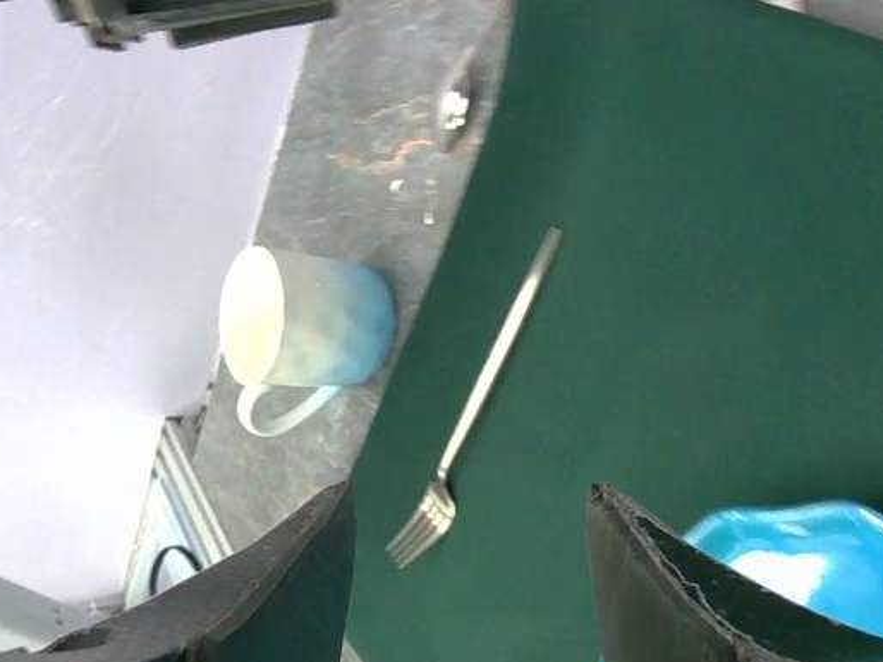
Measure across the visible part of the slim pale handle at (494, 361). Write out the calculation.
Real span ~ 16.3 cm
Opposite edges: (440, 477), (557, 229)
Span in pixels = sqrt((557 - 440)**2 + (477 - 229)**2) = 274 px
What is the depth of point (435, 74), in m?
0.472
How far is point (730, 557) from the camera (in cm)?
30.0
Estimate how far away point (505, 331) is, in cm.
41.2
